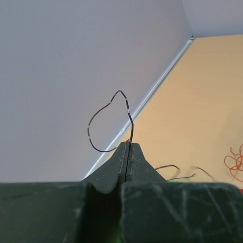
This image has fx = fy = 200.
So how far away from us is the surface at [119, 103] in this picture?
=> about 72 centimeters
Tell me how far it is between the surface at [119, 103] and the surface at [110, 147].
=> about 16 centimeters
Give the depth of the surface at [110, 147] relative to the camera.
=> about 72 centimeters
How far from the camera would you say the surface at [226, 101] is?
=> about 56 centimeters
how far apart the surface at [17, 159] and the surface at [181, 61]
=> about 68 centimeters
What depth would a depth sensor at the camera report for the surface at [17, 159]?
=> about 54 centimeters
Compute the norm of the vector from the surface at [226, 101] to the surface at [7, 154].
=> about 62 centimeters
